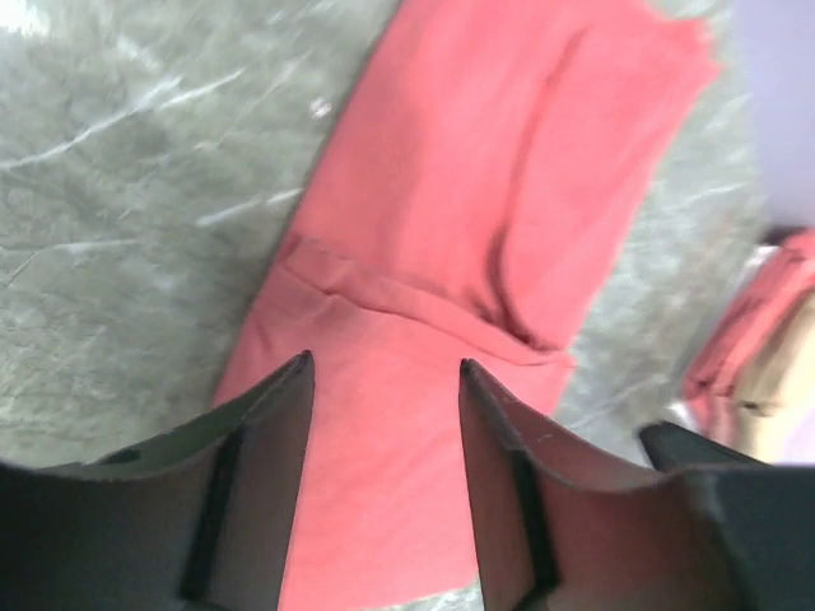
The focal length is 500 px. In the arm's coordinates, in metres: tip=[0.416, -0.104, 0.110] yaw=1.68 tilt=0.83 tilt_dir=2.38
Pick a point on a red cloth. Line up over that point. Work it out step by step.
Red cloth: at (474, 196)
Spot straight below the gripper: (267, 293)
Gap right in the image ≈ 0.116 m
Gap up in the image ≈ 0.030 m
Image right, in the arm's axes = (cos(yaw), sin(yaw)) = (cos(1.68), sin(1.68)) = (-0.109, 0.994)
Image up, in the arm's axes = (-sin(yaw), cos(yaw)) = (-0.994, -0.109)
Move = gap right × image right + gap up × image up = 0.116 × (-0.109, 0.994) + 0.030 × (-0.994, -0.109) = (-0.042, 0.112) m
New position = tip + move = (0.416, -0.104) + (-0.042, 0.112) = (0.374, 0.008) m
Length of the move = √((-0.042)² + 0.112²) = 0.120 m
Already lined up (within 0.02 m)? 0.120 ≥ 0.02, so no
